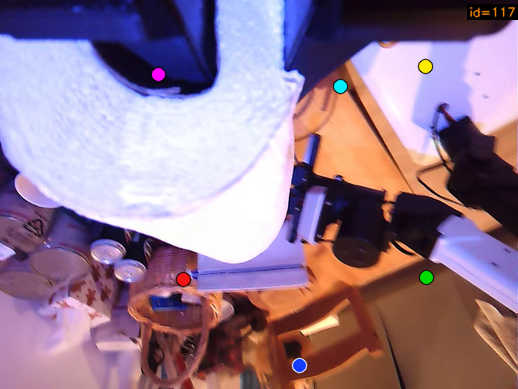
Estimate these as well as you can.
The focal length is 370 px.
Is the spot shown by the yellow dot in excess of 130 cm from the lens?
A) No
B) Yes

A

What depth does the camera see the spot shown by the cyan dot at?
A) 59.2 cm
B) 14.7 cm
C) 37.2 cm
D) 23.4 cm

A

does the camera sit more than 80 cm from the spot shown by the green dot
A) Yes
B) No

A

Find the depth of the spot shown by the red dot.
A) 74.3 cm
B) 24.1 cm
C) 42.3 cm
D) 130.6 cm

A

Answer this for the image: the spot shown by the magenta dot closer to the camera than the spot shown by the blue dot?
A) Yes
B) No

A

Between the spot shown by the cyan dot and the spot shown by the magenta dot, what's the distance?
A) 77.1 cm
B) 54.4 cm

B

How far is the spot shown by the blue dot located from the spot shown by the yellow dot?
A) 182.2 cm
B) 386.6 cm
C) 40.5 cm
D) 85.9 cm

D

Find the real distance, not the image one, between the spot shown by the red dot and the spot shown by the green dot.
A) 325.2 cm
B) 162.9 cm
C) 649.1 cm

B

